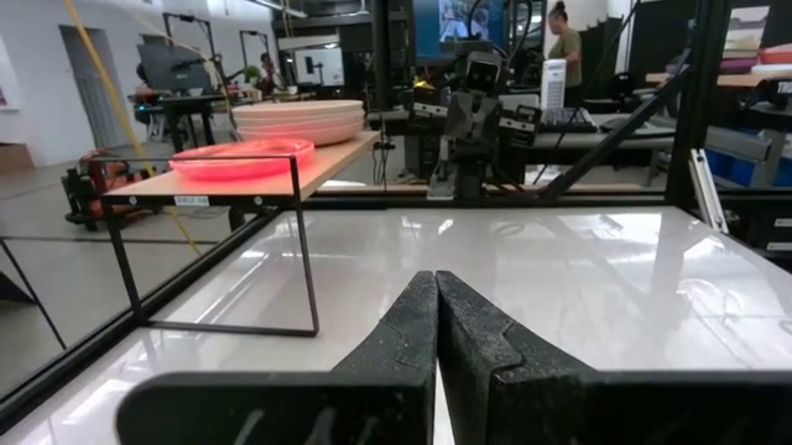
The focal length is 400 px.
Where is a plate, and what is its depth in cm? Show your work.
Position in the image: (312, 109)
Opposite edges: (234, 113), (361, 105)
Span in the image = √((361 - 234)² + (113 - 105)²) = 127 px
True span ≈ 17.9 cm
Distance from the camera = focal length · true span / span in the image = 400 · 17.9 / 127 = 56.4 cm
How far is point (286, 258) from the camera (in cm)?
57.6
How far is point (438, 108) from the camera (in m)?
0.595
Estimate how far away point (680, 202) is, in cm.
69.0
